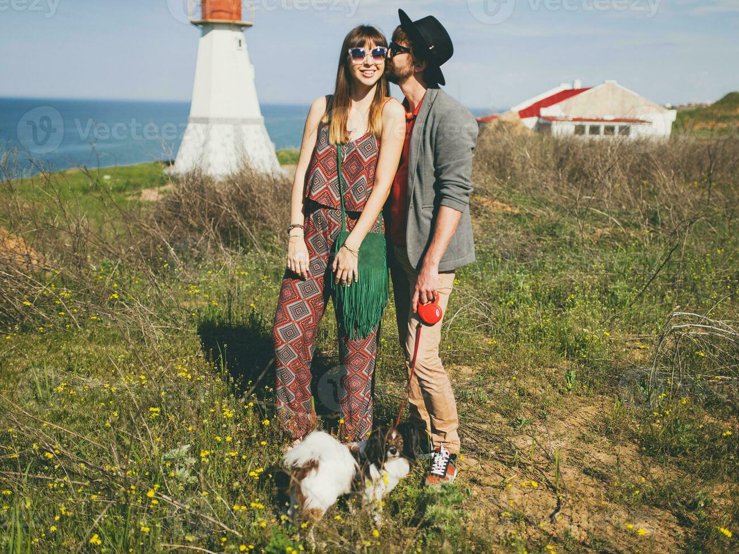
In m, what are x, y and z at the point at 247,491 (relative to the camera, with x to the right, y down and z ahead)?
(-0.62, 1.10, 2.79)

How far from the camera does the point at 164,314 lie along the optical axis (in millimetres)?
4809

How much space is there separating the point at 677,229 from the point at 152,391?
5.45 m

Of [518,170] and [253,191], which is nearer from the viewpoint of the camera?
[253,191]

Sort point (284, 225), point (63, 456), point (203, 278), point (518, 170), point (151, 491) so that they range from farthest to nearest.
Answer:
point (518, 170), point (284, 225), point (203, 278), point (63, 456), point (151, 491)

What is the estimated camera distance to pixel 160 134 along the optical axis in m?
6.99

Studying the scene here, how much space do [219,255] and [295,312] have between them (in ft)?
13.6

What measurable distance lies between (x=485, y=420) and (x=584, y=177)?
25.8ft

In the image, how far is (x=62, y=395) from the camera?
145 inches

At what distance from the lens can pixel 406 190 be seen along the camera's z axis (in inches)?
108

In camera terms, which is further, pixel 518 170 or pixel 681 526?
pixel 518 170

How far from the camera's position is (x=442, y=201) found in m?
2.58

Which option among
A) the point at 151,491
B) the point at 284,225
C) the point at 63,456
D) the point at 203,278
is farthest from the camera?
the point at 284,225

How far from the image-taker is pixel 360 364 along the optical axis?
9.80 ft

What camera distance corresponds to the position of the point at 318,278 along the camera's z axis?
291 centimetres

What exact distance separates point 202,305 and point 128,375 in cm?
141

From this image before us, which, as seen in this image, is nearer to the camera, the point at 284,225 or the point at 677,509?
the point at 677,509

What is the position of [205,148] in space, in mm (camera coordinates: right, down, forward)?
(-5532, -4347, 18486)

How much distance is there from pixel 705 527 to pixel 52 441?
3303 millimetres

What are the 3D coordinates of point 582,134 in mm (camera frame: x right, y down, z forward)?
(5163, -3466, 13105)

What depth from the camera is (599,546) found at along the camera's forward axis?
2511 mm

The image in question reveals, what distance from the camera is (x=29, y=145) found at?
5.78 m

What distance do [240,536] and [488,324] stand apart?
3.06 m
